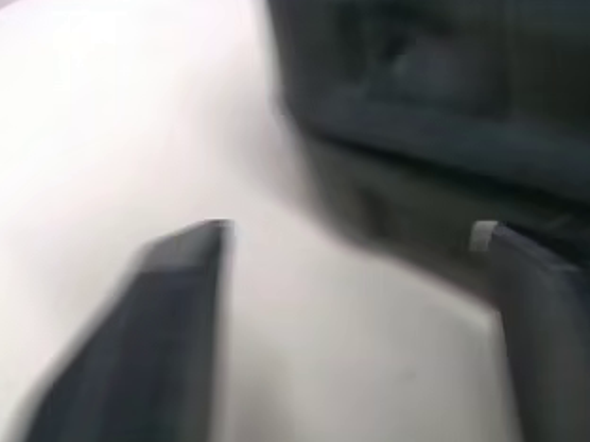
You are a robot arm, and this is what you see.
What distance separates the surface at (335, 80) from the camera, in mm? Around 128 millimeters
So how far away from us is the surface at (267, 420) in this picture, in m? Around 0.111 meters
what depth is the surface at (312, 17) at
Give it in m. Around 0.124 meters
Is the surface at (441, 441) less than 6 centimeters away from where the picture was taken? No
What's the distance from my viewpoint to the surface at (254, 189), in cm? Around 15.6 centimeters
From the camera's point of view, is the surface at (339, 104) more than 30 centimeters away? No
